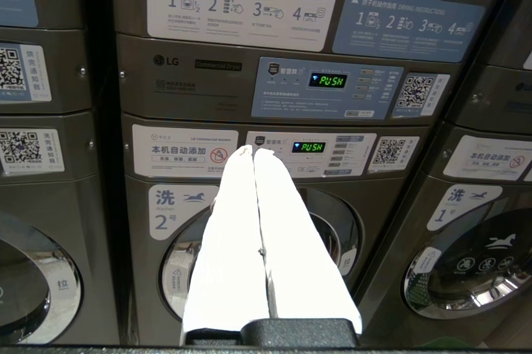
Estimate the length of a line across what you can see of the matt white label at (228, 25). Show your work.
True span ≈ 28.5 cm
Endpoints: (147, 25), (328, 25)
Span in the image = 328 - 147 = 181 px
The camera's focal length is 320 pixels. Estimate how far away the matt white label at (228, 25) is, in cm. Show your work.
Depth = focal length * true span / span in the image = 320 * 28.5 / 181 = 50.4 cm
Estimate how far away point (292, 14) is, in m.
0.497
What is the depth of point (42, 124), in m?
0.543
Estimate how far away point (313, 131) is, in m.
0.624
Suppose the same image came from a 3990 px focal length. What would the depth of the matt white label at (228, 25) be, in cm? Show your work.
Depth = focal length * true span / span in the image = 3990 * 28.5 / 181 = 628.3 cm
